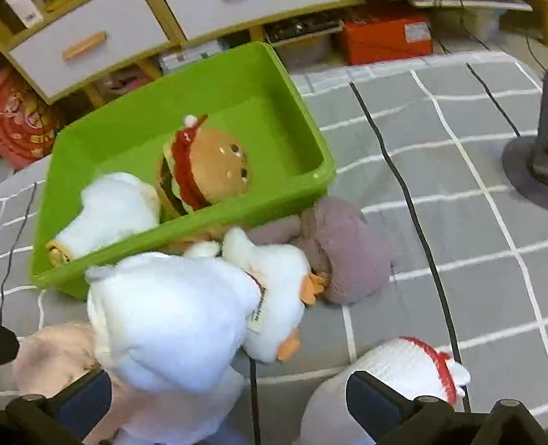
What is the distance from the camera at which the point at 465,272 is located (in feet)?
0.807

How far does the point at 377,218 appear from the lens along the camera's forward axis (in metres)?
0.285

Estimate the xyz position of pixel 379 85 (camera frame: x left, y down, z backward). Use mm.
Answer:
(-113, -147, -372)

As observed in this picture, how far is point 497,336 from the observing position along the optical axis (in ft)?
0.706

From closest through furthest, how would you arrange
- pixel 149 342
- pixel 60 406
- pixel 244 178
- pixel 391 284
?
pixel 60 406 → pixel 149 342 → pixel 391 284 → pixel 244 178

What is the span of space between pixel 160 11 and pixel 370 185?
684 mm

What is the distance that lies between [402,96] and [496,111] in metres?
0.098

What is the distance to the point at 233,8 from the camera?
2.433 ft

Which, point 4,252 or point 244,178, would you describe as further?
point 4,252

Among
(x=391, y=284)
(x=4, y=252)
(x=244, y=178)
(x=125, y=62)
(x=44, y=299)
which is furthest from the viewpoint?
(x=125, y=62)

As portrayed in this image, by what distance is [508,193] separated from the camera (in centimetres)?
27.1

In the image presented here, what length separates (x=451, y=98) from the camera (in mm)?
339

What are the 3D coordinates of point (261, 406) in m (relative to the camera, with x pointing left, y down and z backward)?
(0.007, 0.120, -0.230)

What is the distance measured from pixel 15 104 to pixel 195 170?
3.205ft

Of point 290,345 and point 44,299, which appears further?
point 44,299

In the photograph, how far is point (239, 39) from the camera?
86.9 cm

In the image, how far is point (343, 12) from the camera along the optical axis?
831 millimetres

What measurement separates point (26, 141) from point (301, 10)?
85.7 centimetres

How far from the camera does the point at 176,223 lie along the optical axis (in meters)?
0.248

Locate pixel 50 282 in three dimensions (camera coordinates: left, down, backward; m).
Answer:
(0.171, 0.041, -0.253)

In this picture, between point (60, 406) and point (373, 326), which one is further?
point (373, 326)

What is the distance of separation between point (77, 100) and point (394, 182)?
1.155 m

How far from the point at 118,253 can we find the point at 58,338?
0.256ft
